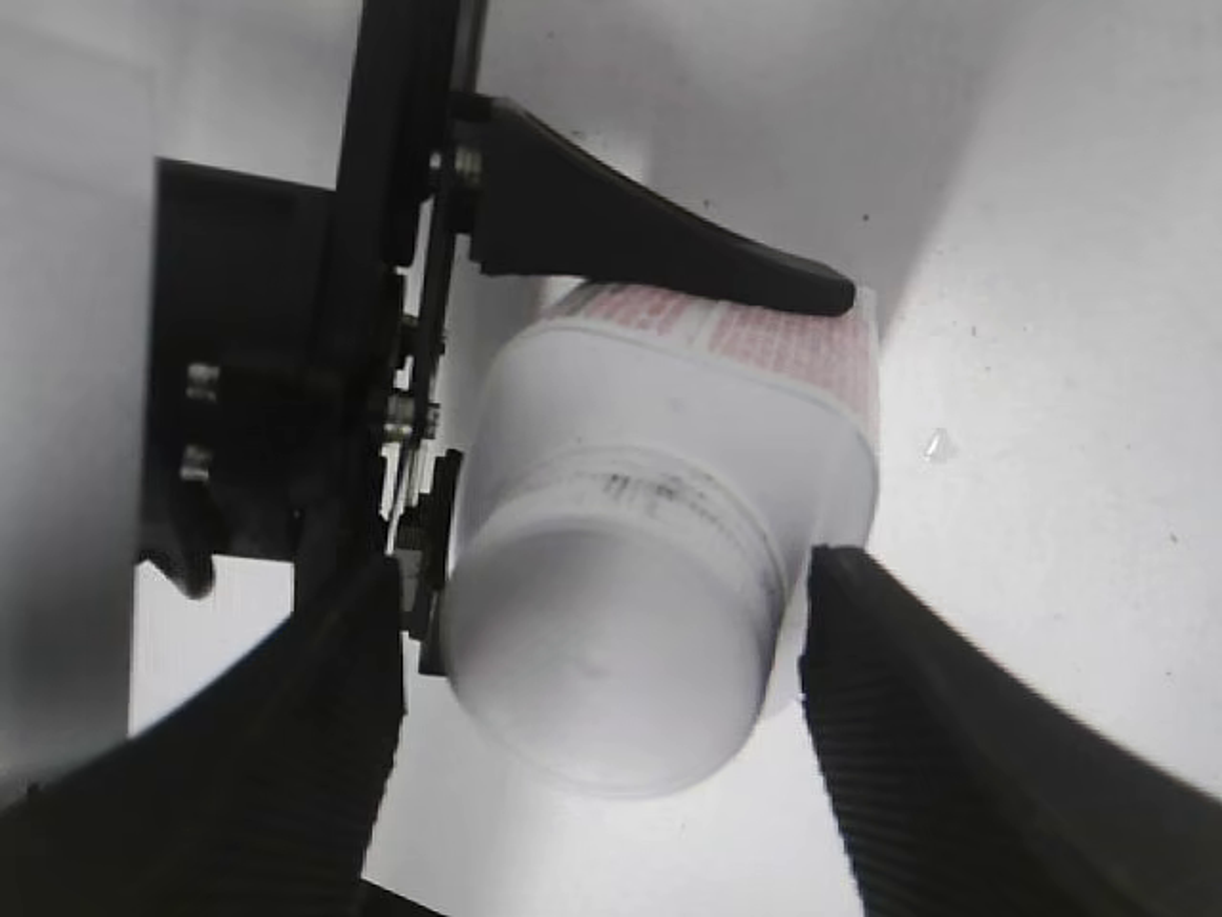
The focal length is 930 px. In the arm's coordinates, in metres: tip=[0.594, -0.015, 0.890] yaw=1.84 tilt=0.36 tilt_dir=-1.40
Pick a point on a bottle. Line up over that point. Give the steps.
Bottle: at (673, 444)
Spot straight below the gripper: (606, 620)
Error right in the picture ~ 0.008 m
Error up in the picture ~ 0.027 m
Picture right, in the arm's axes = (cos(yaw), sin(yaw)) = (cos(1.84), sin(1.84)) = (-0.266, 0.964)
Picture up, in the arm's axes = (-sin(yaw), cos(yaw)) = (-0.964, -0.266)
Move = error right * picture right + error up * picture up = 0.008 * (-0.266, 0.964) + 0.027 * (-0.964, -0.266) = (-0.028, 0.001) m
Goal = tip + move = (0.594, -0.015) + (-0.028, 0.001) = (0.566, -0.014) m
Distance to move = sqrt((-0.028)**2 + 0.001**2) = 0.028 m
Lined up already (within 0.02 m)? 0.028 >= 0.02, so no
